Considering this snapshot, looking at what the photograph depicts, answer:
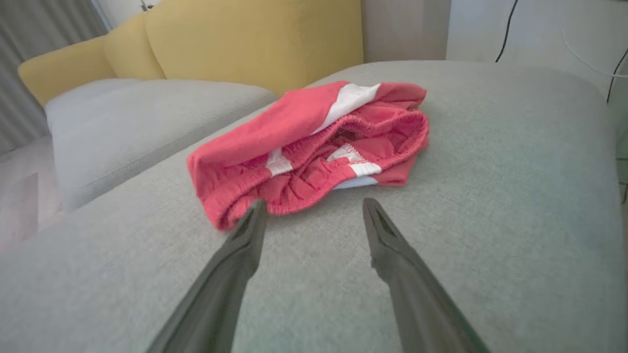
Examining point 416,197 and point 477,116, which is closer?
point 416,197

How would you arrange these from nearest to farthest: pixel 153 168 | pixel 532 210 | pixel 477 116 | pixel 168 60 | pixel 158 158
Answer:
pixel 532 210, pixel 477 116, pixel 153 168, pixel 158 158, pixel 168 60

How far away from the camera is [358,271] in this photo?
0.489 feet

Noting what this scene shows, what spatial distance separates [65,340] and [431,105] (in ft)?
1.325

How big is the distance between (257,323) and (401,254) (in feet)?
0.326

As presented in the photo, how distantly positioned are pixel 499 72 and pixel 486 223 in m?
0.355

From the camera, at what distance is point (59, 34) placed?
7.384 feet

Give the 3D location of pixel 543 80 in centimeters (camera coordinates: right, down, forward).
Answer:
(34.6, -16.2, 34.4)

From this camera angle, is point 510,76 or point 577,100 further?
point 510,76

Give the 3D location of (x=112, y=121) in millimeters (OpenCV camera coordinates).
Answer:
(-545, -178, 629)

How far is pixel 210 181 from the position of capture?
0.174 m

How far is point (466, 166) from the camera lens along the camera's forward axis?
0.690 ft

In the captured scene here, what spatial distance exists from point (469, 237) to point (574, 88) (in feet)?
1.129

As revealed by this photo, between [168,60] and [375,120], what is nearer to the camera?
[375,120]

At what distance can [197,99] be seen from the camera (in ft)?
2.123

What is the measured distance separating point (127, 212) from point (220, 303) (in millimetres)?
239

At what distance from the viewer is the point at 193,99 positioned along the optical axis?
25.65 inches

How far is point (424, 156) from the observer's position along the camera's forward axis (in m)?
0.226

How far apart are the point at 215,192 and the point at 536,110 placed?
36.4 centimetres

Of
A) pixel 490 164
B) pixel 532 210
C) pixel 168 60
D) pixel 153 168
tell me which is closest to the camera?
pixel 532 210

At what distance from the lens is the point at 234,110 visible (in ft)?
1.983

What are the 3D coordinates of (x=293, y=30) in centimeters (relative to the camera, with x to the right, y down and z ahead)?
(-5.4, -41.2, 62.0)

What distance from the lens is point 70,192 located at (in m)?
0.439
